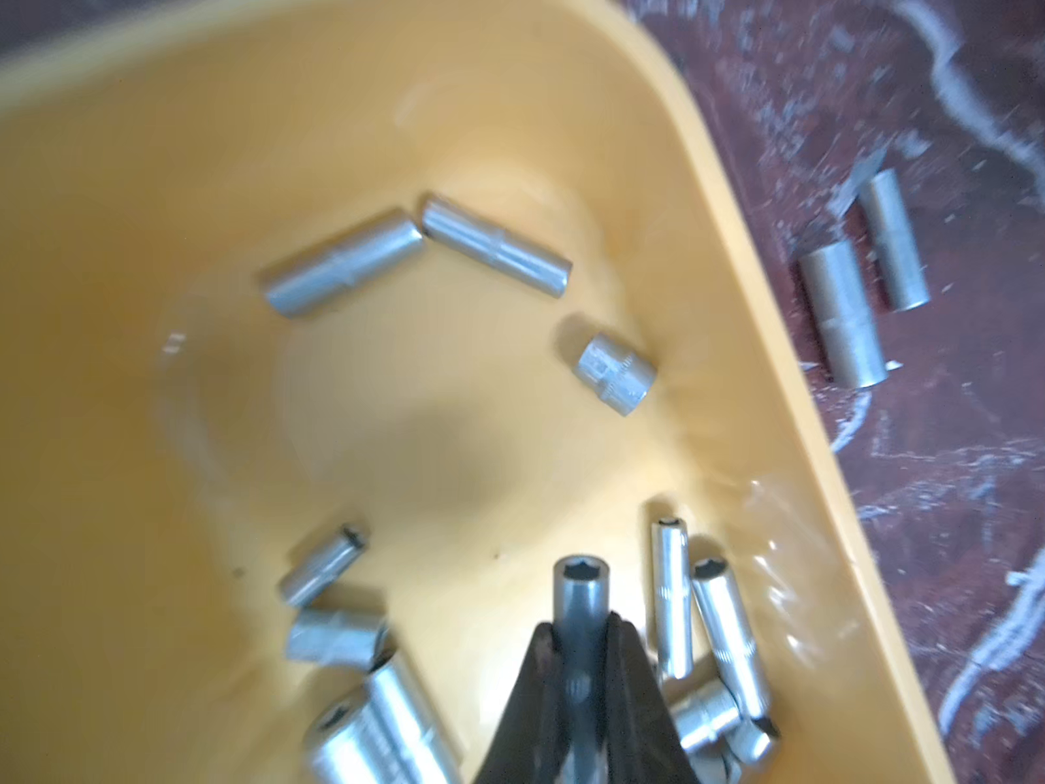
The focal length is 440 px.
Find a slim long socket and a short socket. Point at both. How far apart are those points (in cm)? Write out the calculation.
Slim long socket: at (673, 594), depth: about 14.4 cm
Short socket: at (620, 377), depth: about 13.5 cm
Gap in the image plane: about 6.9 cm
Depth gap = 14.4 - 13.5 = 0.9 cm
Distance = sqrt(gap in the image plane^2 + depth gap^2) = sqrt(6.9^2 + 0.9^2) = 7.0 cm
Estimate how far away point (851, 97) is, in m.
0.17
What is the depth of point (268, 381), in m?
0.13
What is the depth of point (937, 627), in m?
0.18
